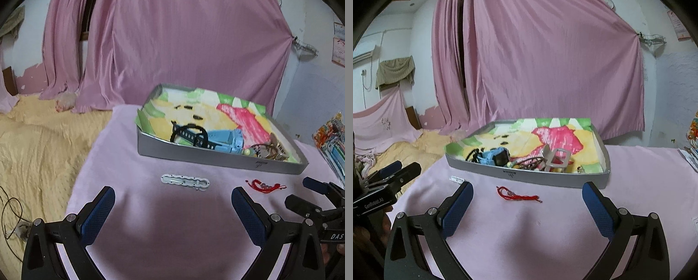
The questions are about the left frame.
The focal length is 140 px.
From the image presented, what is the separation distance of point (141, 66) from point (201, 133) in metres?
0.802

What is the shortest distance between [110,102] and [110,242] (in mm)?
724

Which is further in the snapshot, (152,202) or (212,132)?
(212,132)

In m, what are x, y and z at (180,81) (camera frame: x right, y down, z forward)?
(0.052, -0.401, 0.909)

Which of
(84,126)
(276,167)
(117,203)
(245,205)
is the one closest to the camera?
(245,205)

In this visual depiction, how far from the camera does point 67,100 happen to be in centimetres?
82.9

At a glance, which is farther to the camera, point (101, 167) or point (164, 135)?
point (164, 135)

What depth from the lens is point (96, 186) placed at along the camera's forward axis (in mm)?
134

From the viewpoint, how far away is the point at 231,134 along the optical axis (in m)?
0.207

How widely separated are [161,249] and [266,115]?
0.451m

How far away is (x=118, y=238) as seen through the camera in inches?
3.80

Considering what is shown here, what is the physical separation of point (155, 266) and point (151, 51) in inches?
38.62

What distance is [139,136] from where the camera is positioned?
168 mm

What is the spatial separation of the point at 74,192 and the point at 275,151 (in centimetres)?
31.4

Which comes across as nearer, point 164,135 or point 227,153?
point 227,153

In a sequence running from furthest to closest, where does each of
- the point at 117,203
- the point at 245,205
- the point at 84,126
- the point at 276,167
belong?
the point at 84,126 → the point at 276,167 → the point at 117,203 → the point at 245,205

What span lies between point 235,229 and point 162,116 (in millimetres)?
224

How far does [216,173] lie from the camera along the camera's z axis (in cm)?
18.3

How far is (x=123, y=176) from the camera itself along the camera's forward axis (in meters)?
0.154

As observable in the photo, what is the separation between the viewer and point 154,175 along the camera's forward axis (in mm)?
164

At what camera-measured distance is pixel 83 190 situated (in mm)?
126

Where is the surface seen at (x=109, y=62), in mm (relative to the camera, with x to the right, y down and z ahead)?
(-386, -487, 712)

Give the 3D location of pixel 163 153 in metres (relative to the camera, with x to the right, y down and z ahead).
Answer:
(-0.012, 0.017, 0.179)
